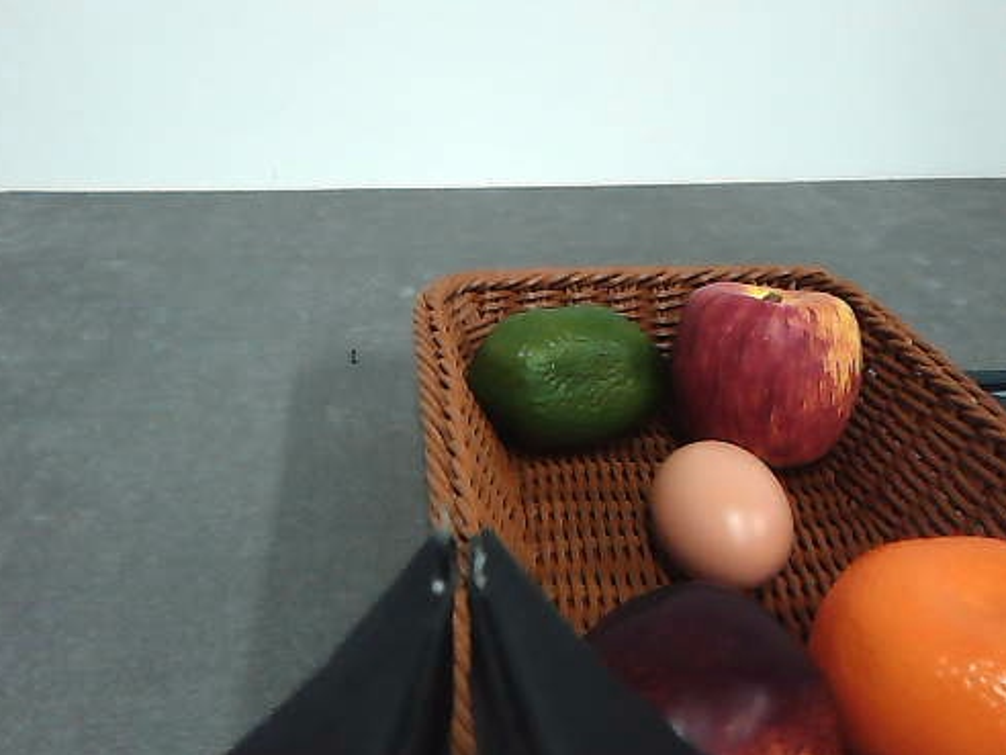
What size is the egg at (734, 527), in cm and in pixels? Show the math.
Actual size ≈ 5.1 cm
Edge pixels: (666, 458), (778, 571)
Size in the image = sqrt((778 - 666)^2 + (571 - 458)^2) = 159 px
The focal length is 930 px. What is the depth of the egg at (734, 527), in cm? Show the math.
Distance = focal length * actual size / size in the image = 930 * 5.1 / 159 = 29.8 cm
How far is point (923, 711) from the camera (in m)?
0.214
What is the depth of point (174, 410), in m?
0.434
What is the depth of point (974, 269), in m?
0.604
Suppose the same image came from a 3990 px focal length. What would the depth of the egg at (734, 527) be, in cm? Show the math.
Distance = focal length * actual size / size in the image = 3990 * 5.1 / 159 = 128.0 cm
